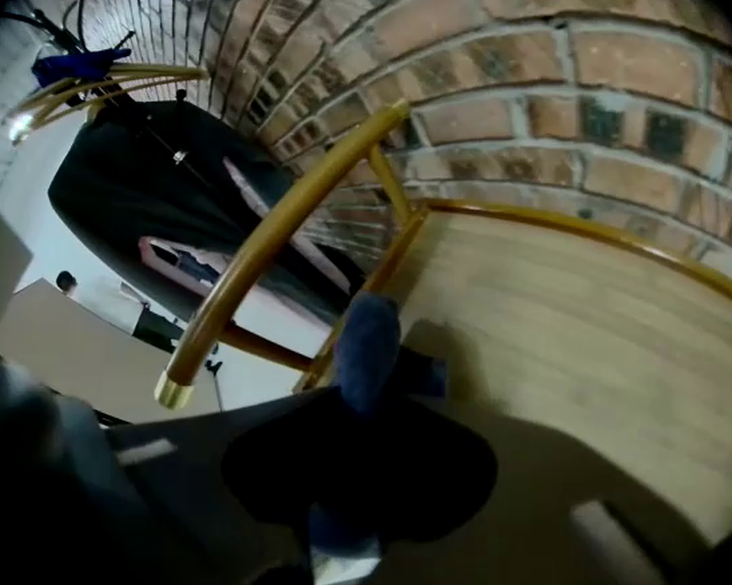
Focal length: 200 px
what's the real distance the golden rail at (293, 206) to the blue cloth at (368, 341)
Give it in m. It's about 0.123 metres.
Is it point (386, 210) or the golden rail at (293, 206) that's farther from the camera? Point (386, 210) is deeper.
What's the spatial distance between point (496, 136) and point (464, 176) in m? About 0.081 metres, straight-line.
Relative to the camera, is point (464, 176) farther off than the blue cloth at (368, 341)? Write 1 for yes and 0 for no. 1
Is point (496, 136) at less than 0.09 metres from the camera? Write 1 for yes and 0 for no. 0
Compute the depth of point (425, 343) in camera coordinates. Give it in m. Roughly 0.178 metres from the viewpoint.
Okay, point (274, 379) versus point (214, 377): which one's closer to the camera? Point (274, 379) is closest.
